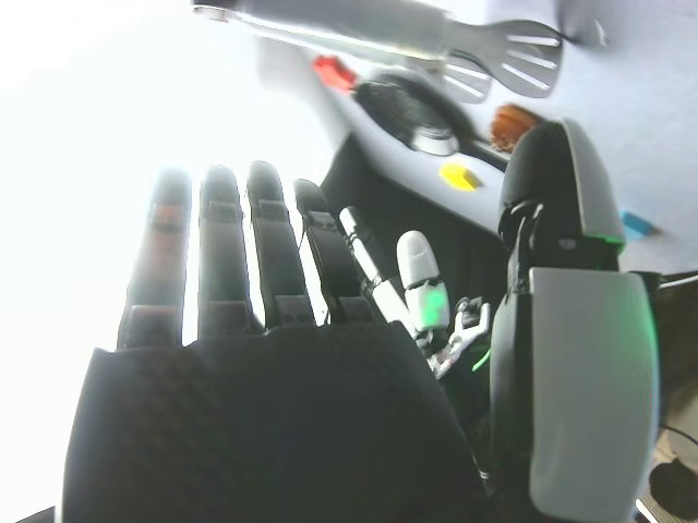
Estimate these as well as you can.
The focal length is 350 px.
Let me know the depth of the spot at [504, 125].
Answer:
Roughly 374 mm.
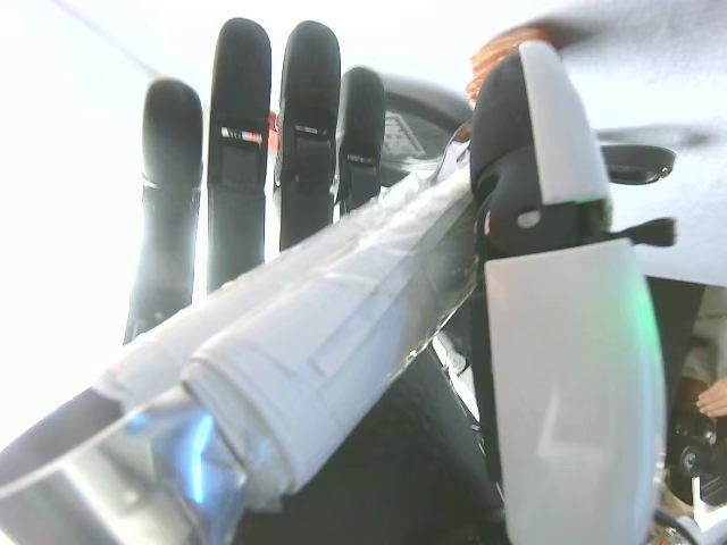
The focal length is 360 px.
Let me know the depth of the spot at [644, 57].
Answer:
Roughly 172 mm.
